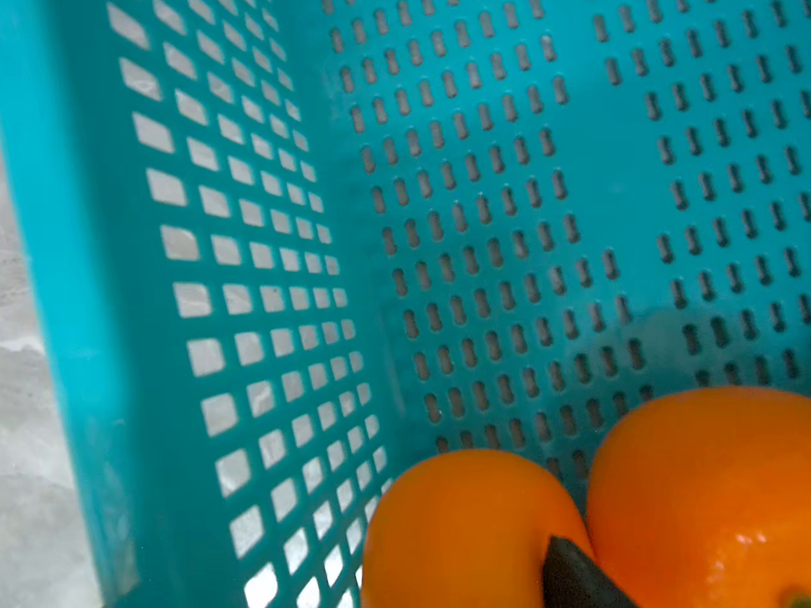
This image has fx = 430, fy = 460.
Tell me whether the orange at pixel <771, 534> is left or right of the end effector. right
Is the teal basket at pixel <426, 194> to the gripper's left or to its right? right
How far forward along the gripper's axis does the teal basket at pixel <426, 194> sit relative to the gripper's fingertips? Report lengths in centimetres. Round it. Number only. 10
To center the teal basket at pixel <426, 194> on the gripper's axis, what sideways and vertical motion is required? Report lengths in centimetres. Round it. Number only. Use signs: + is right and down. [2, -6]
